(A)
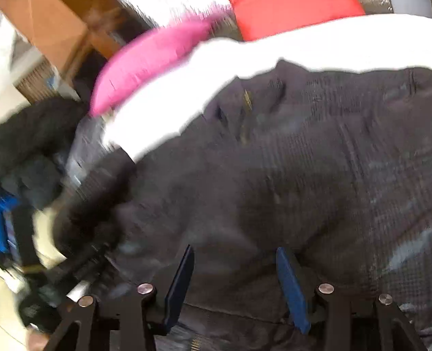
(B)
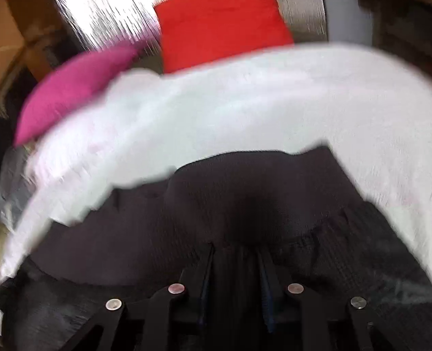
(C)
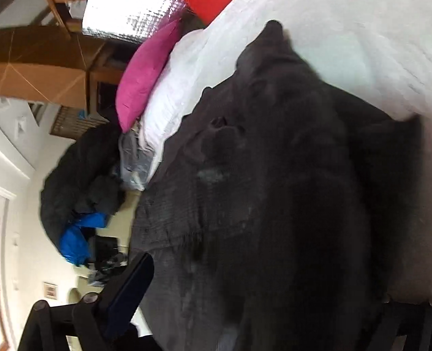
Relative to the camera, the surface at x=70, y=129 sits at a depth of 3803 millimeters.
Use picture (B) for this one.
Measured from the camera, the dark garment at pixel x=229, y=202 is 147 millimeters away.
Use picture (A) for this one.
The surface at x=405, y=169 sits 84 millimeters from the camera.
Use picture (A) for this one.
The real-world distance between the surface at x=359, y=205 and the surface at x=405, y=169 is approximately 38 millimeters.
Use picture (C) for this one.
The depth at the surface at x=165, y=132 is 730 millimeters.
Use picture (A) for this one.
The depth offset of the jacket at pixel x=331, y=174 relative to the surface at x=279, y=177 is -27 millimeters.
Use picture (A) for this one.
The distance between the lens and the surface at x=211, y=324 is 110 millimeters.
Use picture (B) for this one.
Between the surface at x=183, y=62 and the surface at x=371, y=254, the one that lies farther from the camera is the surface at x=183, y=62.
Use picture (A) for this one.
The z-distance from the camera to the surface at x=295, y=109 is 178 millimeters.
